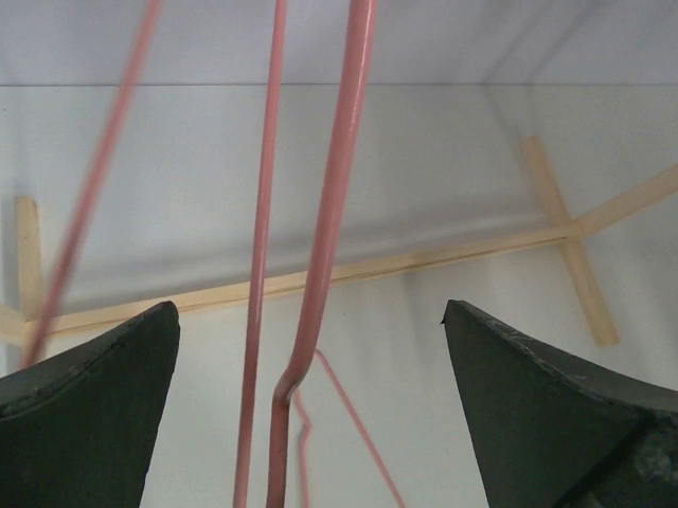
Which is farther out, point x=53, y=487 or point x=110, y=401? point x=110, y=401
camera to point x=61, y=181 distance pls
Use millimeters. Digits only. 464
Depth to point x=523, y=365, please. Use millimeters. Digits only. 95
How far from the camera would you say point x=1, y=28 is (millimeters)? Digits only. 407
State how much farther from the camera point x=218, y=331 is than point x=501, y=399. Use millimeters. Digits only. 349
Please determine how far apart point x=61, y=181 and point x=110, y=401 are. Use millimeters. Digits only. 454
